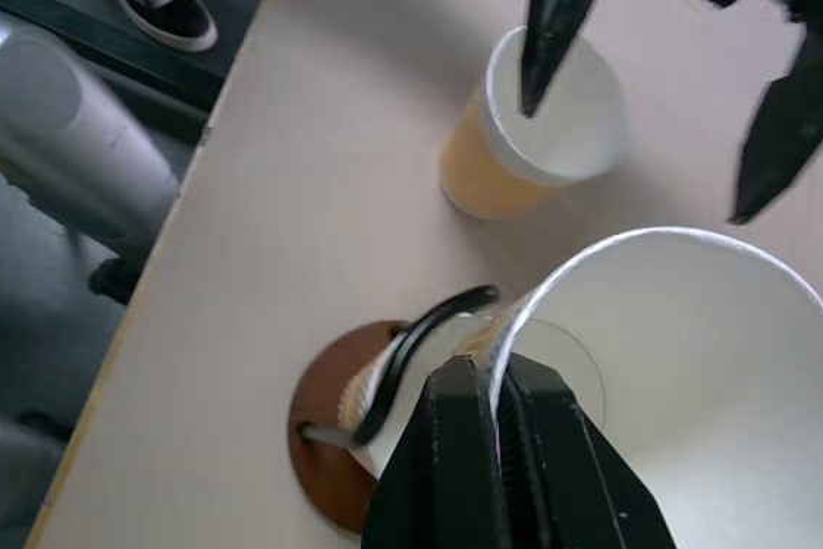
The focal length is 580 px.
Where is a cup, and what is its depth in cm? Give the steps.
Location: (505, 159)
Endpoints: (471, 98), (611, 168)
Apparent size = √((611 − 471)² + (168 − 98)²) = 157 px
Real size ≈ 6.9 cm
Distance = focal length × real size / apparent size = 580 × 6.9 / 157 = 25.5 cm
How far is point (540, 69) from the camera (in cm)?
15.4
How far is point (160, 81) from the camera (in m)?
0.931
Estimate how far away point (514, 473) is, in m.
0.071
